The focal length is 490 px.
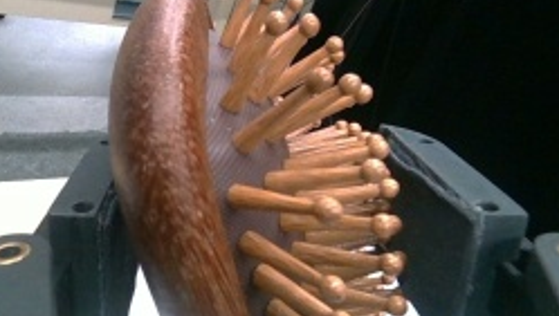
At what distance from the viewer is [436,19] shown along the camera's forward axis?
1.410 m

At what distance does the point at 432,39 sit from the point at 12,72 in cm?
132.0

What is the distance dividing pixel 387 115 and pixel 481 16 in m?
0.388

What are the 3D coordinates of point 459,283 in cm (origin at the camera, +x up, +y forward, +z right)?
(-2.0, 8.4, 2.8)

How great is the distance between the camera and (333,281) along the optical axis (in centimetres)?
8.4

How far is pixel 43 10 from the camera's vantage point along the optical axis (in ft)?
3.933

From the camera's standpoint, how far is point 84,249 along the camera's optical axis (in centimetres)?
7.2

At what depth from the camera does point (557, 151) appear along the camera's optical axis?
121.6 cm

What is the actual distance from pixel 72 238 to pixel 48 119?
1.492 meters

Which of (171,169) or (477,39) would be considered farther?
(477,39)

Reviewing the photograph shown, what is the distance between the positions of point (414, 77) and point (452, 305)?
4.814 feet

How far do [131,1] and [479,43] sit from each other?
3.088ft

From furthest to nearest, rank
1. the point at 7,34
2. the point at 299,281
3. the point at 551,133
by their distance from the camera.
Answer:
1. the point at 7,34
2. the point at 551,133
3. the point at 299,281

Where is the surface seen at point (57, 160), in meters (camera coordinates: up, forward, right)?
(-0.007, 1.283, -0.617)

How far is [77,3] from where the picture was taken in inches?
48.69

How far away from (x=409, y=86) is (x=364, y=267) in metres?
1.469

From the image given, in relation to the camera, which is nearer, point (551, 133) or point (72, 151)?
point (551, 133)

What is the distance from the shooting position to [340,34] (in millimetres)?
1364

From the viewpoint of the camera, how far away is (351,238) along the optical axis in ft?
0.302

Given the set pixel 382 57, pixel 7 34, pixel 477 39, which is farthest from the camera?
pixel 7 34

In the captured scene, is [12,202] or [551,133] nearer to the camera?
[12,202]

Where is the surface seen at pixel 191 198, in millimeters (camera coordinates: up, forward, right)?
(-5, 64, -12)

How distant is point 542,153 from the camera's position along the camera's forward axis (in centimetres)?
124.5
